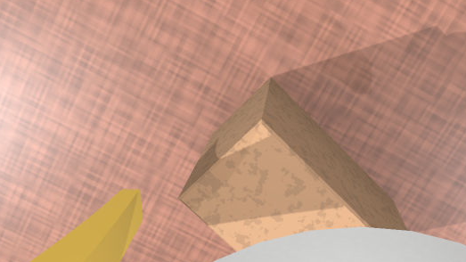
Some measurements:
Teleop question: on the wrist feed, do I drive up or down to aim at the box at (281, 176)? In the wrist camera image, pointing straight at the box at (281, 176) requires the gripper to move up.
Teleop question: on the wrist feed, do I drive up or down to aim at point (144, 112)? In the wrist camera image, pointing straight at point (144, 112) requires the gripper to move up.
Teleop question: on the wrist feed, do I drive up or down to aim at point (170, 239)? In the wrist camera image, pointing straight at point (170, 239) requires the gripper to move down.
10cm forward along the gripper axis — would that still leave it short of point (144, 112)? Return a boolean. false
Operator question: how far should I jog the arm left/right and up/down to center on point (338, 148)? Depth aside, aligning with point (338, 148) needs a move of 1.2cm right and 0.2cm up.
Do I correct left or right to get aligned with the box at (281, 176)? Measured against the claw, the box at (281, 176) lies left.
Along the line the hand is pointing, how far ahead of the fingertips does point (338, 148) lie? Counting only the direction the gripper points, point (338, 148) is ahead of the jaw tips by 4.5cm.
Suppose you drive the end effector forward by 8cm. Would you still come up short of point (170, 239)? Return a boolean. false
